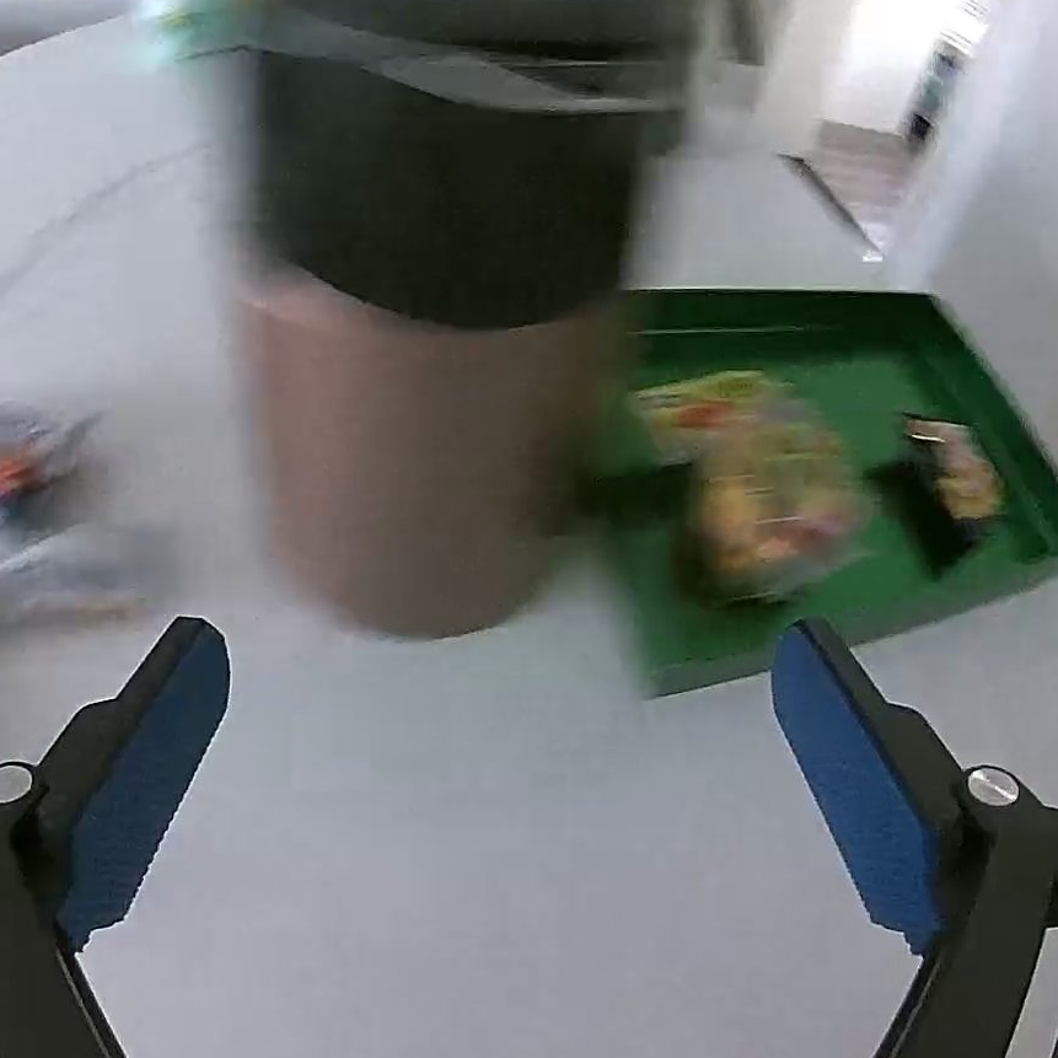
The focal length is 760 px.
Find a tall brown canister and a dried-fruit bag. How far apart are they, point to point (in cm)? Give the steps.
Tall brown canister: pixel (415, 439), depth ≈ 21.6 cm
Dried-fruit bag: pixel (758, 488), depth ≈ 28.2 cm
Difference across the image ≈ 12.7 cm
Depth difference = 28.2 − 21.6 = 6.6 cm
Distance = √(difference across the image² + depth difference²) = √(12.7² + 6.6²) = 14.3 cm
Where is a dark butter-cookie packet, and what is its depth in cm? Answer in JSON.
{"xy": [957, 482], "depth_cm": 35.4}
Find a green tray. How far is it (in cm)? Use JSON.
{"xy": [957, 355], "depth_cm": 44.7}
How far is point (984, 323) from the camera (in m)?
1.395
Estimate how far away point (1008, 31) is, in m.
1.150
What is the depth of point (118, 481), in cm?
32.2
